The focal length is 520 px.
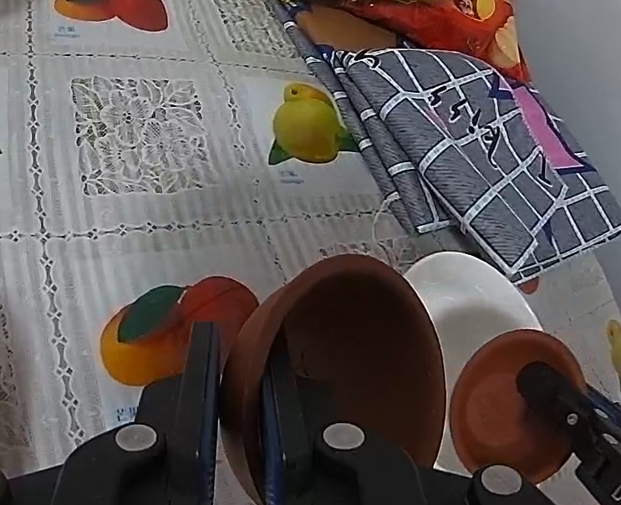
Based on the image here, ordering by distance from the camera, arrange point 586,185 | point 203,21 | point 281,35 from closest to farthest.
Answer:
point 203,21 < point 281,35 < point 586,185

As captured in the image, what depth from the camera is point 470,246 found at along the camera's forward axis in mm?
359

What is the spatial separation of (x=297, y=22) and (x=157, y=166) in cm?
19.7

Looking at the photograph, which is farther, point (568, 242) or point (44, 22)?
point (568, 242)

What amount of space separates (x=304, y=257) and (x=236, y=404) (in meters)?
0.191

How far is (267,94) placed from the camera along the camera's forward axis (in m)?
0.330

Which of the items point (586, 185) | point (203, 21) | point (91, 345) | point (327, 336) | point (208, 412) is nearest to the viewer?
point (208, 412)

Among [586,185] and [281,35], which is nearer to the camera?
[281,35]

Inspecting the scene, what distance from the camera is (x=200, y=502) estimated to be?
0.229 feet

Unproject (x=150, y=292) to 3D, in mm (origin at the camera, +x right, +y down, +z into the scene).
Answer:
(-75, 20, 235)

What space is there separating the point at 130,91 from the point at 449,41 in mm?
304

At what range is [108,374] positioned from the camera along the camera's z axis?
20.7 centimetres

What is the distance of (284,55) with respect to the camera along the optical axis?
1.219 ft

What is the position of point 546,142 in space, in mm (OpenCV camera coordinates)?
(218, -94, 427)

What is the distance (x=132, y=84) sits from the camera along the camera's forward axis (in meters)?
0.284

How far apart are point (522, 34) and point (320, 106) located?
426 millimetres

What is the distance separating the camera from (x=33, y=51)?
25.8cm

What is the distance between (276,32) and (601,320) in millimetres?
373

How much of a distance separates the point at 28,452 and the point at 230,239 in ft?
0.489

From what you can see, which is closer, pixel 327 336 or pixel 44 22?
pixel 327 336

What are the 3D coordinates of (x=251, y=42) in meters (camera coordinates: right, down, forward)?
(-0.042, -0.157, 0.361)

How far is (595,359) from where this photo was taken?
0.377m

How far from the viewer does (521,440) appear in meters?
0.213
